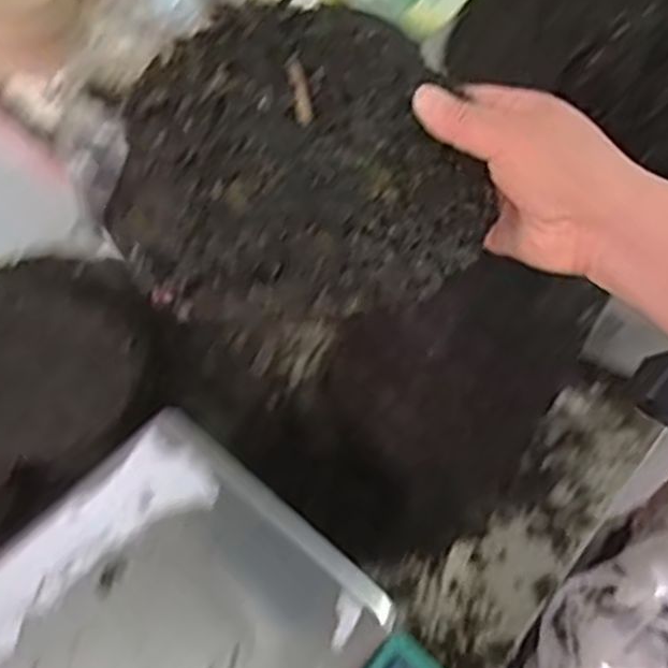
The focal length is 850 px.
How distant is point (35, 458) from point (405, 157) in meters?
0.459

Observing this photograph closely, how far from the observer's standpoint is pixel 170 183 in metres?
0.418

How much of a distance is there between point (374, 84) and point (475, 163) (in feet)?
0.238

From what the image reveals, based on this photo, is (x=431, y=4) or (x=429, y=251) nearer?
(x=429, y=251)

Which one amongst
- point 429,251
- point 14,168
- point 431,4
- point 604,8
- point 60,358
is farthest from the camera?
point 431,4

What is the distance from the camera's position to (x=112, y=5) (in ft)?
3.758

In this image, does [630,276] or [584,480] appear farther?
[584,480]

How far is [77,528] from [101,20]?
2.607ft

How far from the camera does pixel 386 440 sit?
0.808 metres

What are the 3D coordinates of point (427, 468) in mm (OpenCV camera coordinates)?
(89, 128, 805)

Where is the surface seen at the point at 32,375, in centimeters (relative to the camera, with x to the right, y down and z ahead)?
(-26.6, 3.6, 75.1)

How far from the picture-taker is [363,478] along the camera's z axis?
81.4 centimetres

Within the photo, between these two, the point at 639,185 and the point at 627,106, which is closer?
the point at 639,185

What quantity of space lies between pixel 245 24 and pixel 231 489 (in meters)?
0.323

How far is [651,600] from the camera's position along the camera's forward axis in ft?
4.339

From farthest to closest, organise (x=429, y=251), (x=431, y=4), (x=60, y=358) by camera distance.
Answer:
(x=431, y=4) → (x=60, y=358) → (x=429, y=251)

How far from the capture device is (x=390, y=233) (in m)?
0.409

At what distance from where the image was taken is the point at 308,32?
18.17 inches

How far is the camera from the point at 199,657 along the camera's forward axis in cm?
55.7

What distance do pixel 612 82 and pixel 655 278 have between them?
33.8 centimetres

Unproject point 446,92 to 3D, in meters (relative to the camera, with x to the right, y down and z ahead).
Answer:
(0.059, -0.126, 0.445)

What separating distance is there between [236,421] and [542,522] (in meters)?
0.314

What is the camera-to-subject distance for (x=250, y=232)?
0.406m
